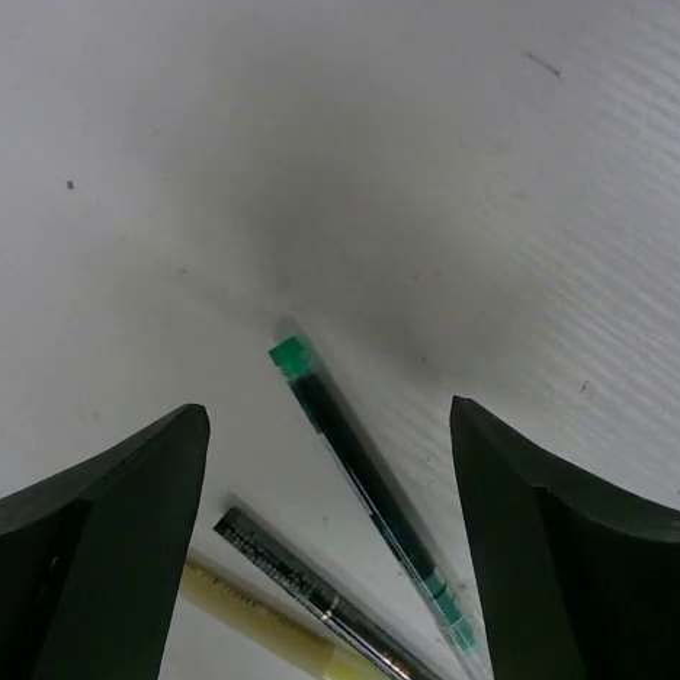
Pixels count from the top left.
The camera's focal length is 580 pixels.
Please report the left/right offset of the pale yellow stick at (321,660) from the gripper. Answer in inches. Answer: Around 0.2 inches to the left.
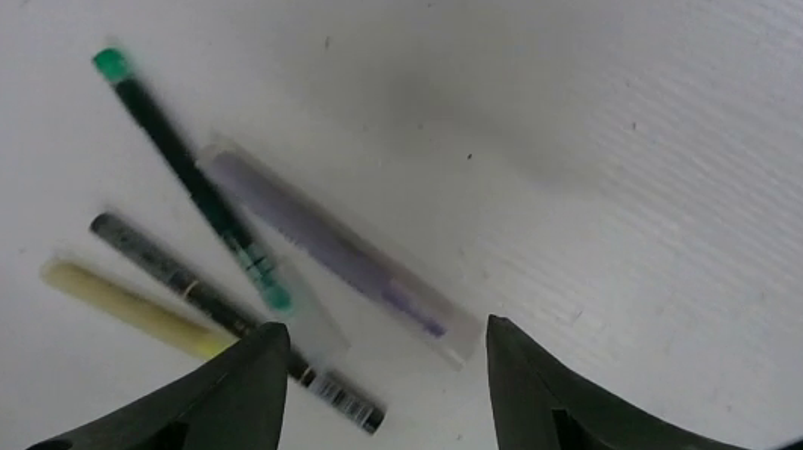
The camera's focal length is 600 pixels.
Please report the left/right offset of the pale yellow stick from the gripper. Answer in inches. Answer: Around 5.8 inches to the left.
